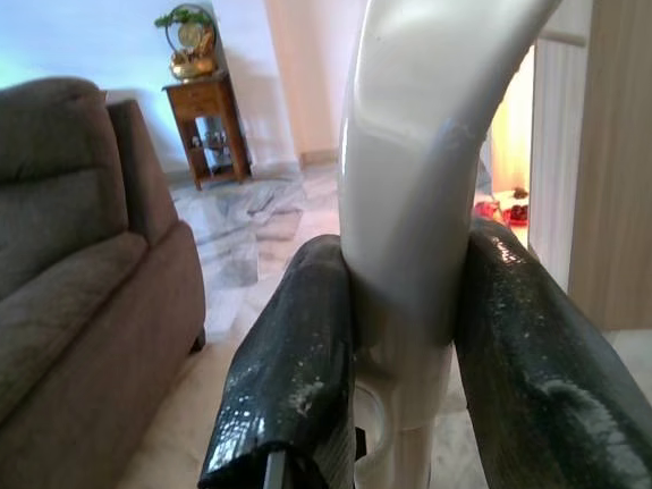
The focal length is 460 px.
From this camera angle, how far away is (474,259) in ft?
0.237

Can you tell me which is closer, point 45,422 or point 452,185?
point 452,185

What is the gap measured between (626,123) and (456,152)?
1.197 m

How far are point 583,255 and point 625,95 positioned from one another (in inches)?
16.24

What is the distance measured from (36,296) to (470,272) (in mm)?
1062

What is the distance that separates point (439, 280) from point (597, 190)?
1.232m

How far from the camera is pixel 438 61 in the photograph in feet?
0.214

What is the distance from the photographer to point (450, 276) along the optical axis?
2.96 inches

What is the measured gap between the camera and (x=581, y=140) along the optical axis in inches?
41.98

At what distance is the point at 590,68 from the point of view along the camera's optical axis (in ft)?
3.250

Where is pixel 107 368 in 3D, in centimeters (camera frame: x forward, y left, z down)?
(97.8, 46.3, 26.1)

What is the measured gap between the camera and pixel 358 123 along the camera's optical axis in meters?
0.070

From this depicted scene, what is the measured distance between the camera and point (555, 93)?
3.987 feet

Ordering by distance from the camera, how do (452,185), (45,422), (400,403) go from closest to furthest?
(452,185)
(400,403)
(45,422)

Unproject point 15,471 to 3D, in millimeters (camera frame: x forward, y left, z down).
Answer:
(846, 564, 412)

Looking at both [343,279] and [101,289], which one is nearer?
[343,279]

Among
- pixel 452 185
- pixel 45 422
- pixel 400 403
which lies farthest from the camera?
pixel 45 422

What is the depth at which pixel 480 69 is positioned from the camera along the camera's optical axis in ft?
0.210

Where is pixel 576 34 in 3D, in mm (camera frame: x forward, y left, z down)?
(1043, -576, -482)

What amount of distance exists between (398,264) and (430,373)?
0.029 m

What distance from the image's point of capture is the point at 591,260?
1209 millimetres

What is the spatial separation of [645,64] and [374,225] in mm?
1183

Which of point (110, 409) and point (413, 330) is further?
point (110, 409)
